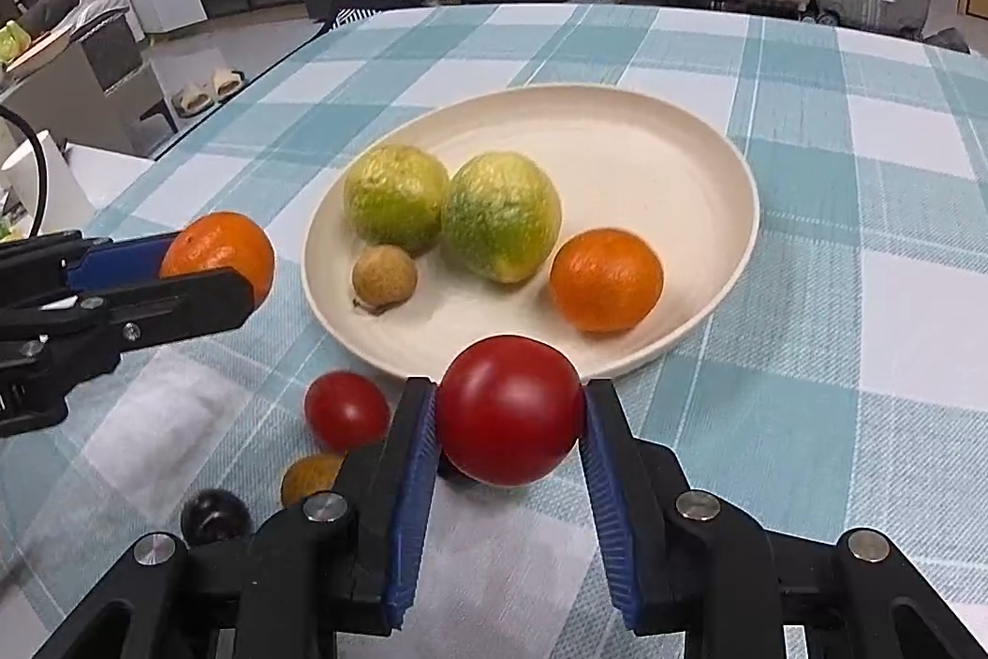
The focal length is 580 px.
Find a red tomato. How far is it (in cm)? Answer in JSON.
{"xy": [508, 407], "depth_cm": 11.3}
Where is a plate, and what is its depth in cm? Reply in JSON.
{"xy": [633, 162], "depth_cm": 29.4}
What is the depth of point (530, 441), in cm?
11.2
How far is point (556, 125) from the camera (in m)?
0.329
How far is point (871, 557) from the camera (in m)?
0.060
